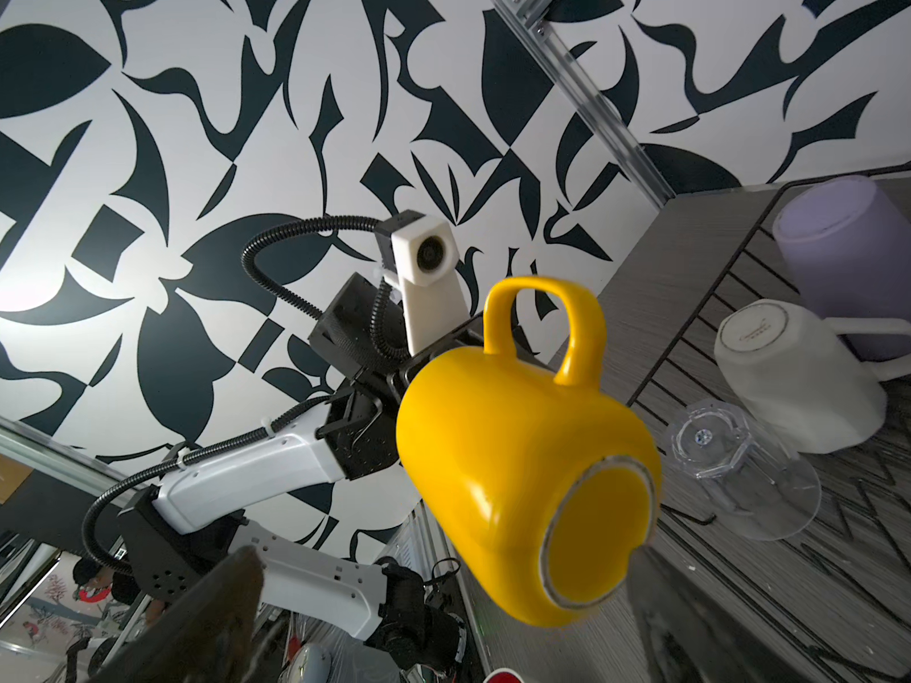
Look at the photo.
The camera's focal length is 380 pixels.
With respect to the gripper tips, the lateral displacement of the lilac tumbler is 29 centimetres right.
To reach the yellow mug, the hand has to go right.
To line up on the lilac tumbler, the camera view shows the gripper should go up.
